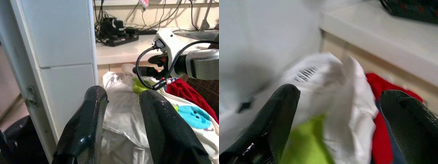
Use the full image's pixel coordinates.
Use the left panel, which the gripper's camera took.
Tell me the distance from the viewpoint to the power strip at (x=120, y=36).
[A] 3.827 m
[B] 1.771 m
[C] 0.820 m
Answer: C
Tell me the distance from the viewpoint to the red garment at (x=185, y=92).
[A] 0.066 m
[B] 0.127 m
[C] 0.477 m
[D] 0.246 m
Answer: C
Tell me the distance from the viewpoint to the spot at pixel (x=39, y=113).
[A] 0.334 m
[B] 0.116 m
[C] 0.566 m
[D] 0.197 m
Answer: A
